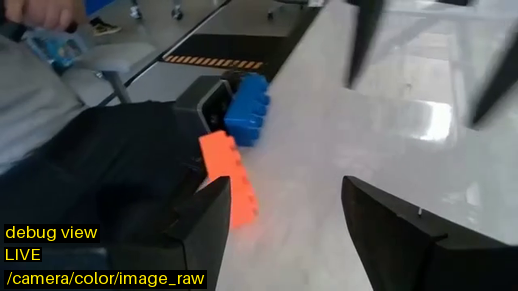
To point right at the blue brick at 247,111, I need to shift 1.9 cm to the left and 0.4 cm up.
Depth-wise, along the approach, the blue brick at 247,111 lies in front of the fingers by 12.0 cm.
